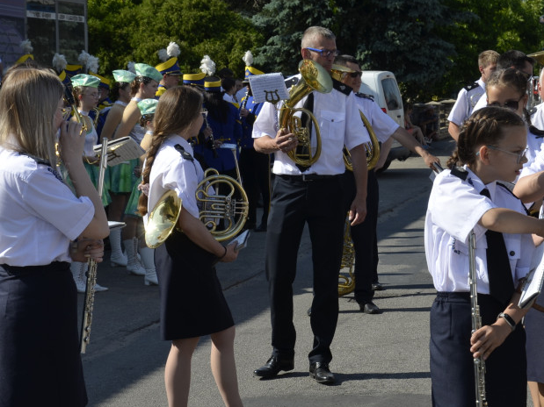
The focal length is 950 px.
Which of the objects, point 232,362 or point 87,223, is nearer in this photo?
point 87,223

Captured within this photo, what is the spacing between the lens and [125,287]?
9165mm

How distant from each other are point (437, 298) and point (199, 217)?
1919 millimetres

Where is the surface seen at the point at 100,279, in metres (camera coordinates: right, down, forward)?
(-1.70, 0.76, 9.59)

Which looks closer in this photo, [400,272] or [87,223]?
[87,223]

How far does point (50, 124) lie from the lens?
12.0 feet

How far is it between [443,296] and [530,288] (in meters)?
0.38

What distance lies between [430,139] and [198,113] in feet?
76.2

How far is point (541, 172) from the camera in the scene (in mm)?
3533

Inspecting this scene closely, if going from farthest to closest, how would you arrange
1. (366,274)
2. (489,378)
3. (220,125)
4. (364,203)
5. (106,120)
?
(220,125), (106,120), (366,274), (364,203), (489,378)

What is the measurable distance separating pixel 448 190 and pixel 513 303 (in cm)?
45

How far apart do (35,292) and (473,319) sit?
1623 millimetres

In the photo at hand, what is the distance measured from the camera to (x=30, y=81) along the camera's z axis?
3.63 m

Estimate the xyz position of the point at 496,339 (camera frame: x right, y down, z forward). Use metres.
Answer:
(0.76, 0.46, 3.20)

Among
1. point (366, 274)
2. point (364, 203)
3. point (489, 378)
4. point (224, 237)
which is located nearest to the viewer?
point (489, 378)

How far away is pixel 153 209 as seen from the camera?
4.81 meters

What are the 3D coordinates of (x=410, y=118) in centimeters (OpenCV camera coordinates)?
(380, -232, 2583)

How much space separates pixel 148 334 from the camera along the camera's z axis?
7.35 metres

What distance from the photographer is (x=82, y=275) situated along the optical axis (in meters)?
9.04

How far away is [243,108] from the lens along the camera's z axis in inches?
523

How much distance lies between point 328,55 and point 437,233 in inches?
117

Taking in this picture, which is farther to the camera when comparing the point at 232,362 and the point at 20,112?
the point at 232,362

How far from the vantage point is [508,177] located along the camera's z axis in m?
3.35
